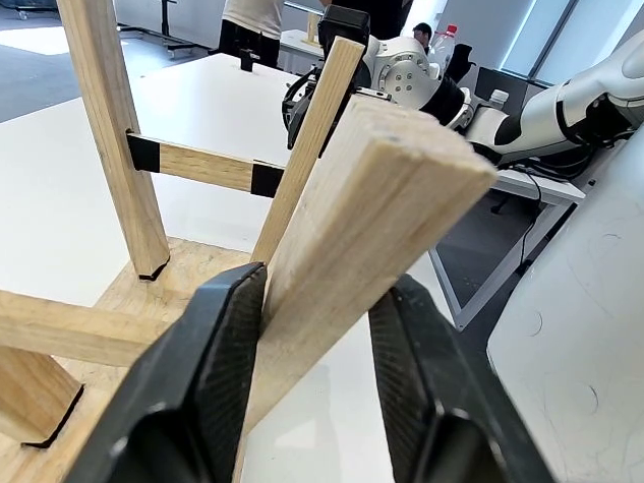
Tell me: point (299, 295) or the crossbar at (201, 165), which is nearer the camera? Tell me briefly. Point (299, 295), by the look of it.
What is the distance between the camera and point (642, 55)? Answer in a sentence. It's roughly 25.2 centimetres from the lens.
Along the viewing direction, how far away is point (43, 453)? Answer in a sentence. The camera is 16.6 centimetres from point (43, 453).
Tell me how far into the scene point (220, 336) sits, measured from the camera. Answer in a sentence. It's about 6.1 centimetres away.
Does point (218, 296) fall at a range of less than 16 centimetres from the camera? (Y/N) Y
